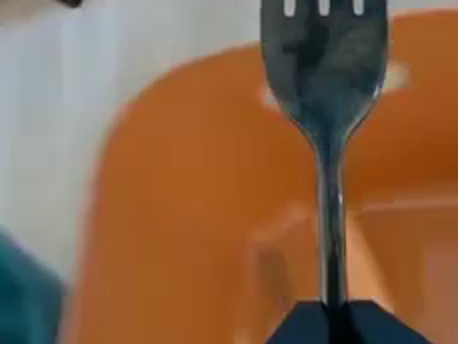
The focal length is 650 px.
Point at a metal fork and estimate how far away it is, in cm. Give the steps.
Position in the image: (321, 47)
Edge pixels: (269, 78), (381, 78)
Apparent span = 381 − 269 = 112 px
Physical span ≈ 1.9 cm
Distance from the camera = focal length × physical span / apparent span = 650 × 1.9 / 112 = 11.0 cm
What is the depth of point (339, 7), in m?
0.110
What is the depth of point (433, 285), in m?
0.312
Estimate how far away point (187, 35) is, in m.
0.443
